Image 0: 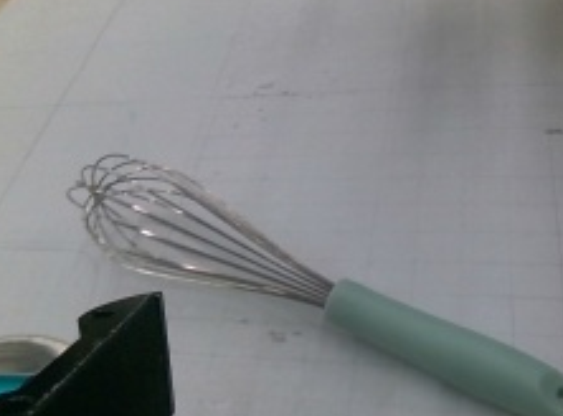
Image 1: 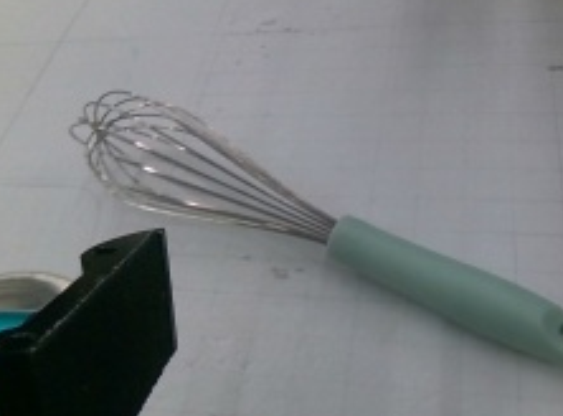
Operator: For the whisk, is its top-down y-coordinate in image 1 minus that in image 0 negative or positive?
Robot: negative
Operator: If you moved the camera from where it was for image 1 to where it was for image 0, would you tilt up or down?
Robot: up
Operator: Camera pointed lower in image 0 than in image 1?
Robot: no
